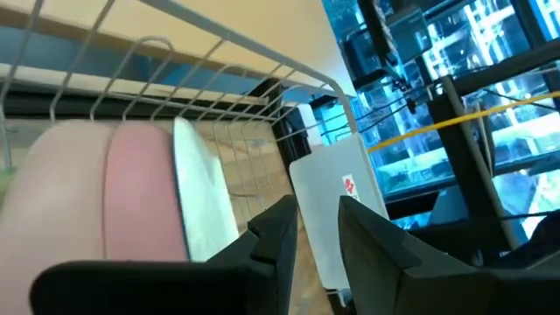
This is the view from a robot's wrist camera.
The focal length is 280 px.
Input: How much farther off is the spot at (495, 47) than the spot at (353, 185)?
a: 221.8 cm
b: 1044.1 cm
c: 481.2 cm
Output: a
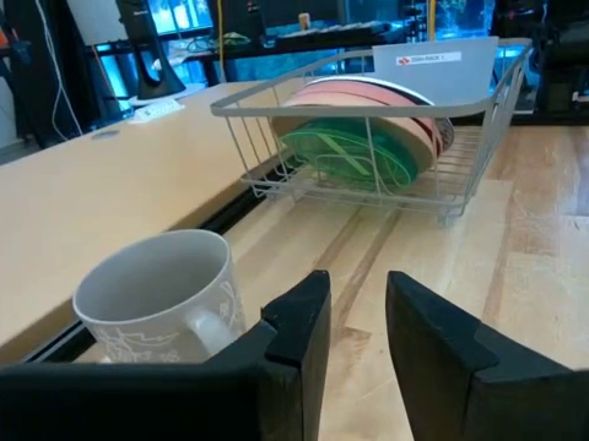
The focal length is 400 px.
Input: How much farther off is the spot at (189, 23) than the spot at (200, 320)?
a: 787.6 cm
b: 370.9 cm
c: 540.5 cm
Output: b
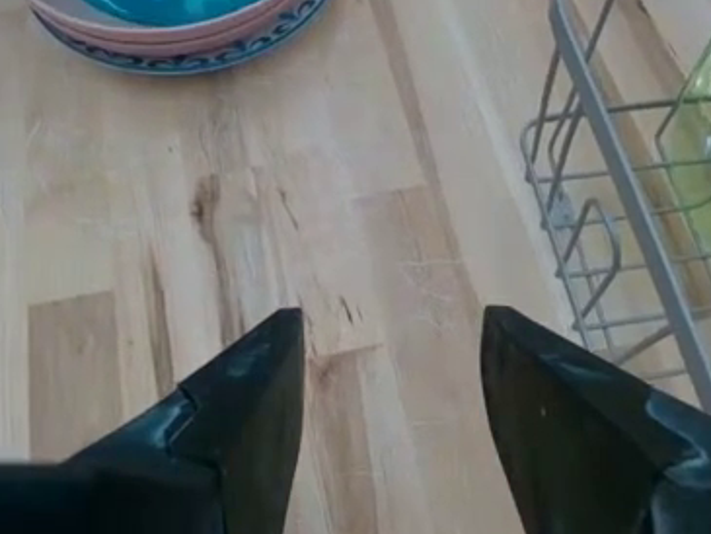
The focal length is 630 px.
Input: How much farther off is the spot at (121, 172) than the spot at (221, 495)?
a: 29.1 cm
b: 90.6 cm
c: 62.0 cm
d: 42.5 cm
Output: a
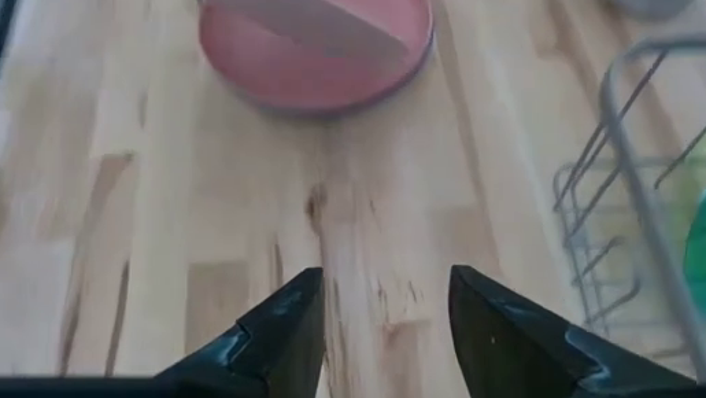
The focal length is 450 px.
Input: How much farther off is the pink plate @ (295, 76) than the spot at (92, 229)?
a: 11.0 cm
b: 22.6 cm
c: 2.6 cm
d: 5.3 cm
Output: d
